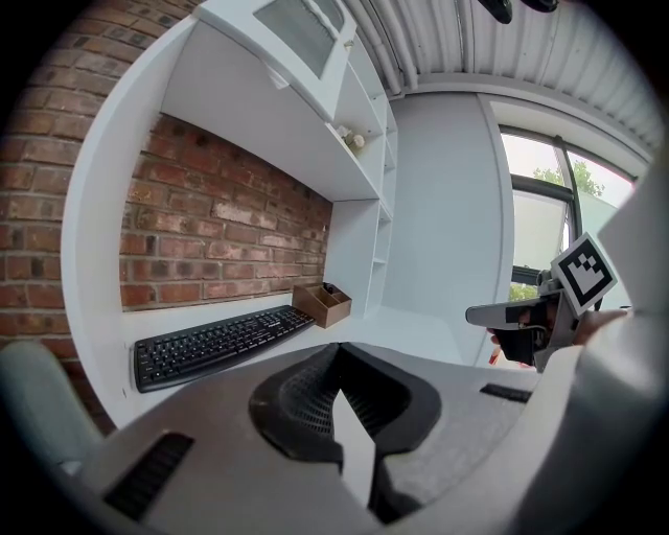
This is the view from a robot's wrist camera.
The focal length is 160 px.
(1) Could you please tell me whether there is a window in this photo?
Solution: Yes, there is a window on the right side.
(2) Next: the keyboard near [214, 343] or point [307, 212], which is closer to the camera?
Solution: keyboard near [214, 343]
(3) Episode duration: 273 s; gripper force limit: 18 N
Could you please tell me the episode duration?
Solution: The episode duration is 273 s.
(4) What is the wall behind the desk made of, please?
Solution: Red brick.
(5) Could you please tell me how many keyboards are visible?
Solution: There is one keyboard.
